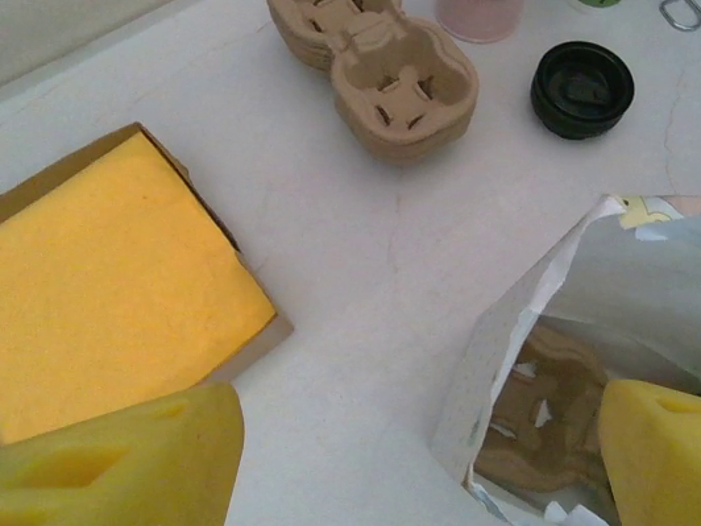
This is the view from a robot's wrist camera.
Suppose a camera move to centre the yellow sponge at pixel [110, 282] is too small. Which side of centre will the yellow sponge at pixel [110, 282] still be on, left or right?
left

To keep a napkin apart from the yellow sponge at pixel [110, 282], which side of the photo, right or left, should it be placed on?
right

